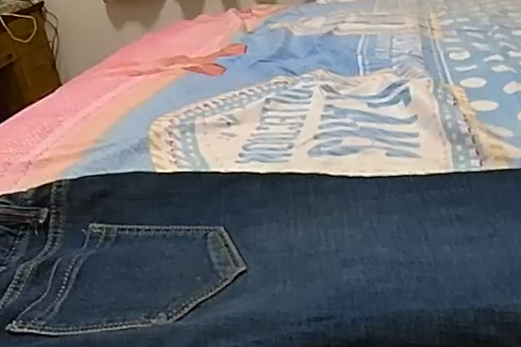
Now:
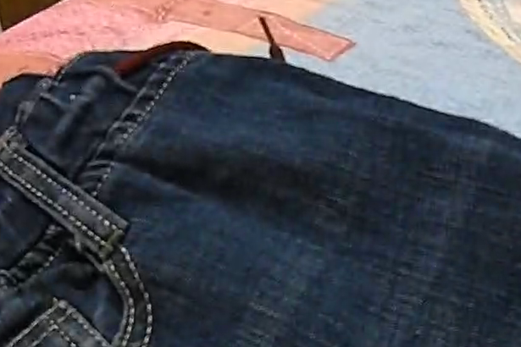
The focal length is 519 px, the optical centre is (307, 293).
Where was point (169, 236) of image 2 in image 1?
out of view
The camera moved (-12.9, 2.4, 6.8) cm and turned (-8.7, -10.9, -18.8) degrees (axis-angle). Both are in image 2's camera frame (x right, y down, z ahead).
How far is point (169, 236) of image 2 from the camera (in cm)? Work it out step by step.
In image 1: out of view, so can't triangulate
Estimated depth ≈ 14.8 cm
